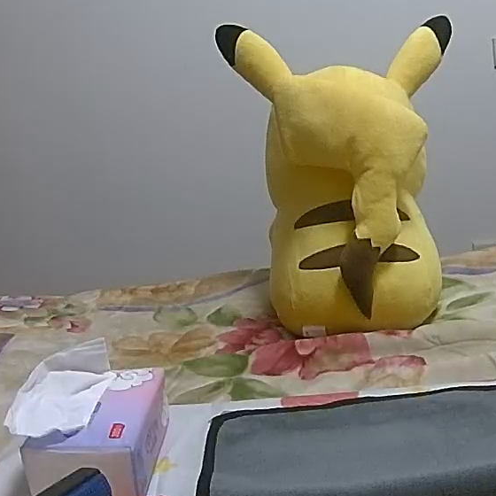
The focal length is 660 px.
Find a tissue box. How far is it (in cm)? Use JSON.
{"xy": [123, 437], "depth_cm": 45.8}
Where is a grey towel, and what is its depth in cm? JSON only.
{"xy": [447, 450], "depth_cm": 50.5}
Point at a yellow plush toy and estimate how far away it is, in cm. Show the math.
Pixel: (344, 154)
Endpoints: (335, 66), (346, 330)
Size in the image = √((346 - 335)² + (330 - 66)²) = 264 px
Physical size ≈ 34.5 cm
Depth = focal length × physical size / size in the image = 660 × 34.5 / 264 = 86.2 cm
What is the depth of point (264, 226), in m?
1.833
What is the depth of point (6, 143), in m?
1.672
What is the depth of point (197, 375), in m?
0.762
